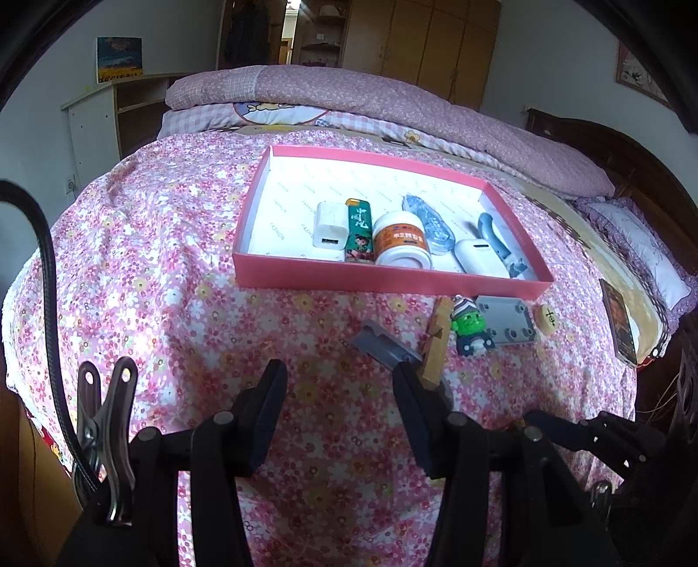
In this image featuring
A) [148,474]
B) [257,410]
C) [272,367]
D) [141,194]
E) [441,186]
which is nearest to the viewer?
[148,474]

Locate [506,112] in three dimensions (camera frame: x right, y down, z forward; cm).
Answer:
(162.5, -179.5, 171.0)

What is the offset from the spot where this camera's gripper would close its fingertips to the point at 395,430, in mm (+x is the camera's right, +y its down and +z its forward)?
(33, 40, 5)

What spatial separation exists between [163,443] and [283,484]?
73 mm

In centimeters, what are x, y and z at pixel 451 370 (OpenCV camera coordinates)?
(7.6, 4.8, 16.3)

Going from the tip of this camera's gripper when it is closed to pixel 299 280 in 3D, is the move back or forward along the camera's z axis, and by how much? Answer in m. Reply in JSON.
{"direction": "forward", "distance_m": 0.041}

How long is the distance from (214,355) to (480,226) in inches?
10.35

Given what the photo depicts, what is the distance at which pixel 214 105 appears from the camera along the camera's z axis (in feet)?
1.844

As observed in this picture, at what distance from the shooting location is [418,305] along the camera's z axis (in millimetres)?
190

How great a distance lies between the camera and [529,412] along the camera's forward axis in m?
0.146

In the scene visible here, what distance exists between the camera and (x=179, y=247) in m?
0.164

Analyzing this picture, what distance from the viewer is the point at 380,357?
0.157 metres

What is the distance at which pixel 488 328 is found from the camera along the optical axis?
0.183 metres

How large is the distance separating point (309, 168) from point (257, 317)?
0.189 m

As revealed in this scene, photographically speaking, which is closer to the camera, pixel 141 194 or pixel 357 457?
pixel 357 457

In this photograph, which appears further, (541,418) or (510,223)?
(510,223)

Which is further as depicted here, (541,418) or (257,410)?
(541,418)

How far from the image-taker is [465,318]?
0.174 m

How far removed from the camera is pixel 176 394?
0.367 feet

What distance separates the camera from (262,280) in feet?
0.554

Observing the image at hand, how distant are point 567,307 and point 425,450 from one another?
290mm

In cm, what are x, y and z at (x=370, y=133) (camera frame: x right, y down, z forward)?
(9.4, -48.1, 66.9)

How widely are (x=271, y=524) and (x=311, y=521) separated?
0.066 feet

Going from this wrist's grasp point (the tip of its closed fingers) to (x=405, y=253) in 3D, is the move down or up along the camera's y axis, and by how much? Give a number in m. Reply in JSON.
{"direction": "up", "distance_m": 0.064}

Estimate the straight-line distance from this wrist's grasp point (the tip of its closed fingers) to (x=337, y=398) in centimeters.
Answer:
2.4

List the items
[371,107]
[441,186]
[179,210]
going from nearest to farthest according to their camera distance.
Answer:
1. [179,210]
2. [441,186]
3. [371,107]

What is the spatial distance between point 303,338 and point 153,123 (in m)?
1.617
